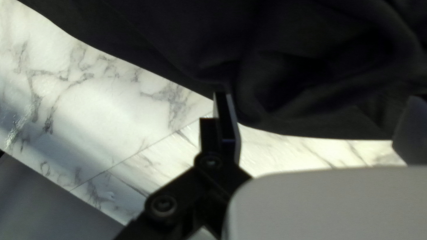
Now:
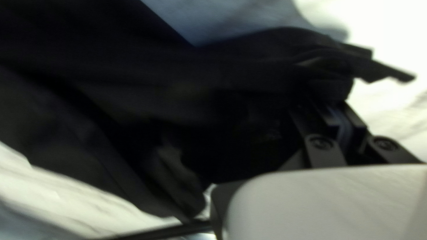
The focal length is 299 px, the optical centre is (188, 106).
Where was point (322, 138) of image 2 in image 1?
on the gripper
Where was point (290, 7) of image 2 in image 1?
out of view
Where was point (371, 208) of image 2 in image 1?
on the gripper
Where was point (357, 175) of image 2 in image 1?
on the gripper
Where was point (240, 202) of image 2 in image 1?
on the gripper
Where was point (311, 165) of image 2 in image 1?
on the gripper
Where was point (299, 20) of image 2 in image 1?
out of view
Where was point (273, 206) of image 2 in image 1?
on the gripper
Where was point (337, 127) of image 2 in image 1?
on the gripper
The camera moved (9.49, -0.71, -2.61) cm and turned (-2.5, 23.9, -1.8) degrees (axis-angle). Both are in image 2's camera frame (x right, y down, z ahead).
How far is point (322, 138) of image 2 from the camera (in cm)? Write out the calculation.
Match in image 1: it moves with the camera, so can't triangulate
Estimated depth ≈ 11.2 cm
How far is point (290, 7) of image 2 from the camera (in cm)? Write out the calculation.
Match in image 1: out of view, so can't triangulate
Estimated depth ≈ 19.3 cm
